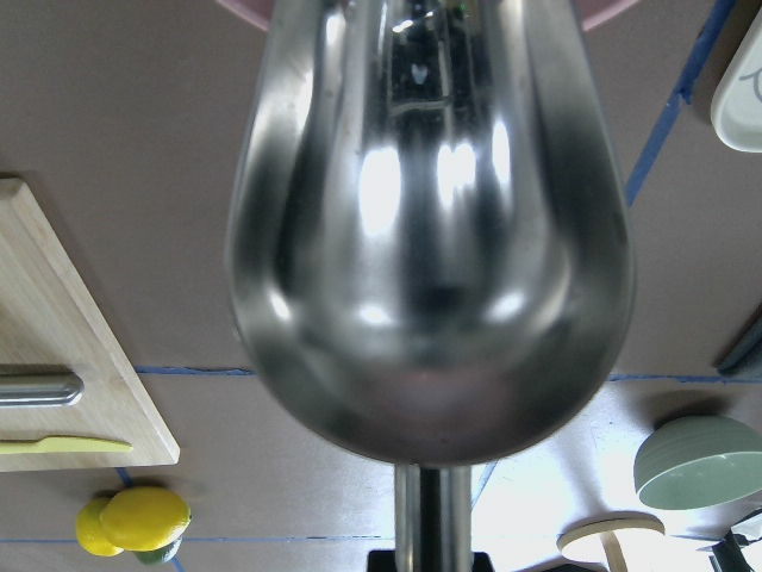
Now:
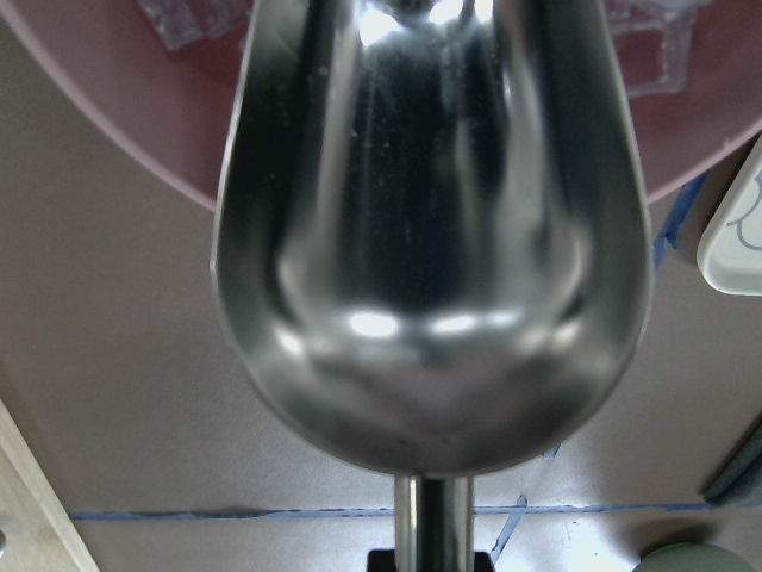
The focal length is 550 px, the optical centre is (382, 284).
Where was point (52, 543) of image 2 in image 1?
[122, 391]
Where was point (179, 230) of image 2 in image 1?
[212, 91]
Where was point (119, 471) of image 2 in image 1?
[175, 327]
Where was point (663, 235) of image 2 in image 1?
[678, 91]
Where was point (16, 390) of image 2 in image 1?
[81, 249]
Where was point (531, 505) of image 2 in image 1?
hidden
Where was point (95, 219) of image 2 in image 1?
[138, 81]
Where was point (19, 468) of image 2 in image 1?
[90, 320]
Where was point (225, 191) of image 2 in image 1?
on the gripper
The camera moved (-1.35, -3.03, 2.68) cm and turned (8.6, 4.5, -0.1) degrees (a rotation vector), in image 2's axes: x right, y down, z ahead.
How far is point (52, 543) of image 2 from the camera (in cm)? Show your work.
Match in image 1: (122, 391)
Lens distortion: small
Corrected for the turn = (122, 391) rotated by (-8.6, -4.5, 0.1) degrees = (54, 486)
Parallax in y = 486 - 543 = -57 px
Pixels from centre = 486 - 284 = 202 px
Depth = (focal length * move down - pixels from centre * move ahead) / parallax = (550 * (-3.03) - 202 * 2.68) / (-57) = (-1666.5 - 541.36) / (-57) = -2207.86 / (-57) = 38.7 cm
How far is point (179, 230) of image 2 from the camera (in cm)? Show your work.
Match in image 1: (212, 91)
Lens distortion: small
Corrected for the turn = (212, 91) rotated by (-8.6, -4.5, 0.1) degrees = (172, 176)
Parallax in y = 176 - 230 = -54 px
Pixels from centre = 176 - 284 = -108 px
Depth = (focal length * move down - pixels from centre * move ahead) / parallax = (550 * (-3.03) - (-108) * 2.68) / (-54) = (-1666.5 - (-289.44)) / (-54) = -1377.06 / (-54) = 25.5 cm
